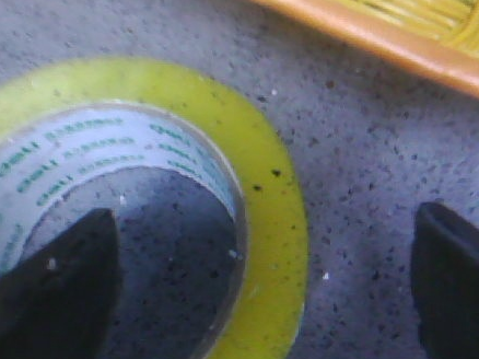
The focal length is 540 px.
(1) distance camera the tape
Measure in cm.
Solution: 15.7
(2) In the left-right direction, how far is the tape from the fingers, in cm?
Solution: 5.3 to the left
